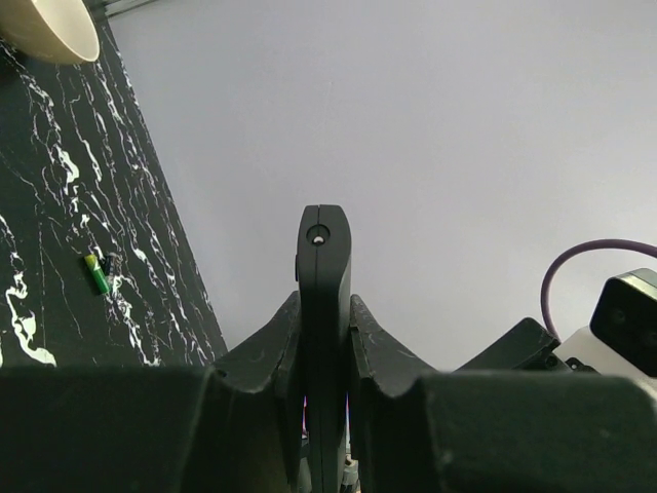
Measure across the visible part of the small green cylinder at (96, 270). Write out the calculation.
Actual span ≈ 4.4 cm
Opposite edges: (88, 254), (107, 292)
Apparent span = √((107 - 88)² + (292 - 254)²) = 42 px
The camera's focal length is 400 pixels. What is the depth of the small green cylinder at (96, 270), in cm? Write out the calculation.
Depth = focal length · actual span / apparent span = 400 · 4.4 / 42 = 41.9 cm
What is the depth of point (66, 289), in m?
0.375
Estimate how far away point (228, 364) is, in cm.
8.3
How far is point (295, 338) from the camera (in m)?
0.103
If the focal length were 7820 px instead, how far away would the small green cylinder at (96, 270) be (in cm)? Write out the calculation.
Depth = focal length · actual span / apparent span = 7820 · 4.4 / 42 = 819.2 cm
